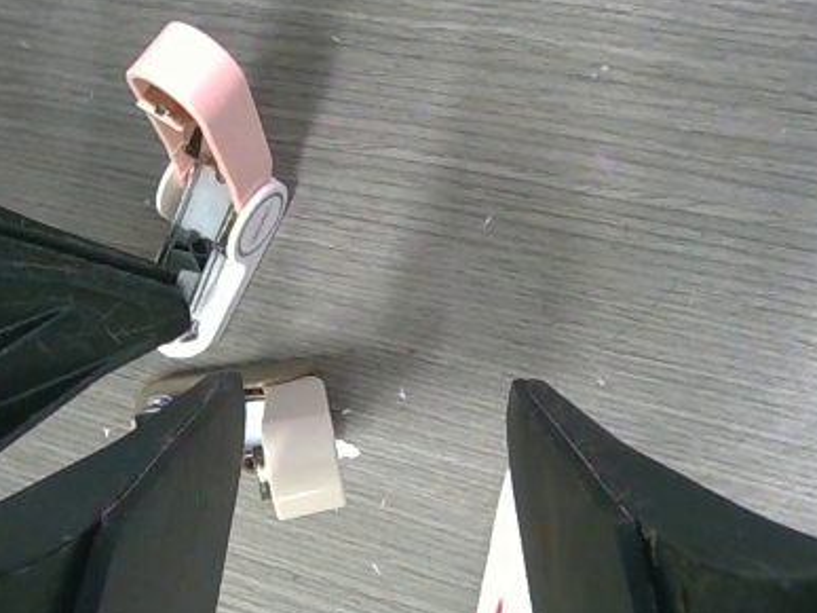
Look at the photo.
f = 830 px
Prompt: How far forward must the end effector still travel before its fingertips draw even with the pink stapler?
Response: 3.3 inches.

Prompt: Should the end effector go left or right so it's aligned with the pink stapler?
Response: Left.

